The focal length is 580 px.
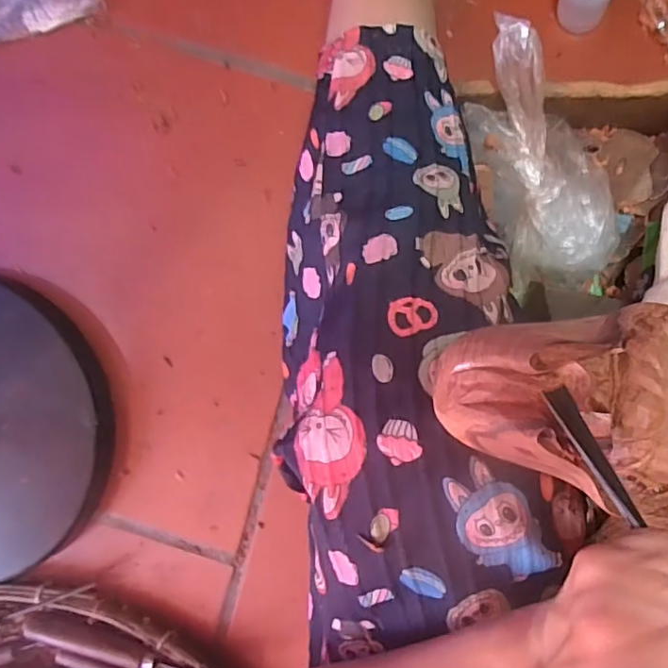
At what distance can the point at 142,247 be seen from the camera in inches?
20.69

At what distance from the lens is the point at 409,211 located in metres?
0.270

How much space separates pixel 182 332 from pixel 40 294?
0.396ft

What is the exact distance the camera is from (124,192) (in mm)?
526

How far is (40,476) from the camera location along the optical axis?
517 millimetres

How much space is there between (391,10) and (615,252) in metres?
0.209

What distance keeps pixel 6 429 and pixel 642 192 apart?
20.38 inches

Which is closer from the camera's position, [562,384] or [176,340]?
[562,384]

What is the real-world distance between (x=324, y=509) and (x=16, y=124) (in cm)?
47.3

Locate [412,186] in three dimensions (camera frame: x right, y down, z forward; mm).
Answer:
(40, -69, 282)

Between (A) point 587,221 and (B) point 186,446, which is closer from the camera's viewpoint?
(A) point 587,221

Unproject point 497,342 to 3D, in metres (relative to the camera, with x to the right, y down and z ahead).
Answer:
(0.054, 0.004, 0.182)

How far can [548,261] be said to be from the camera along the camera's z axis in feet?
1.218

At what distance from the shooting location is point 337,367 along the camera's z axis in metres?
0.235

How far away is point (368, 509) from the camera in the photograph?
0.724 feet

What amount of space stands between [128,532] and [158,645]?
99mm

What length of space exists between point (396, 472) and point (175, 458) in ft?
1.164

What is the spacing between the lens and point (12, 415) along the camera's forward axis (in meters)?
0.511

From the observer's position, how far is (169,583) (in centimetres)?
53.4

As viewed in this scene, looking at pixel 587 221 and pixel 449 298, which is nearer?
pixel 449 298

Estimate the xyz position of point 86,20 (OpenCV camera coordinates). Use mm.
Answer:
(-193, -251, 528)

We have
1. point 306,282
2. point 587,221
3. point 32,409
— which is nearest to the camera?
point 306,282

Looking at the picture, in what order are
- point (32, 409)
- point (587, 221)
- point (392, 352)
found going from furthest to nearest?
point (32, 409) > point (587, 221) > point (392, 352)
